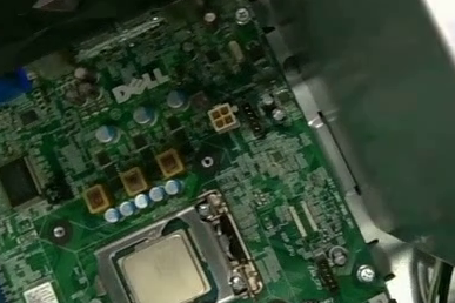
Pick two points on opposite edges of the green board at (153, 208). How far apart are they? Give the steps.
Real span ≈ 15.8 cm
Endpoints: (0, 282), (313, 132)
Span in pixels = √((313 - 0)² + (282 - 132)²) = 347 px
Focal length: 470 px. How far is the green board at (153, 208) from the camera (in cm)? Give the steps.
Distance = focal length × real span / span in pixels = 470 × 15.8 / 347 = 21.4 cm
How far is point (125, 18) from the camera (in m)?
0.221
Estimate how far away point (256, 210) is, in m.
0.213
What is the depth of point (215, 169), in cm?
21.4
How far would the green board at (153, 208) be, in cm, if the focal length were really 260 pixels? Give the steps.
Distance = focal length × real span / span in pixels = 260 × 15.8 / 347 = 11.8 cm
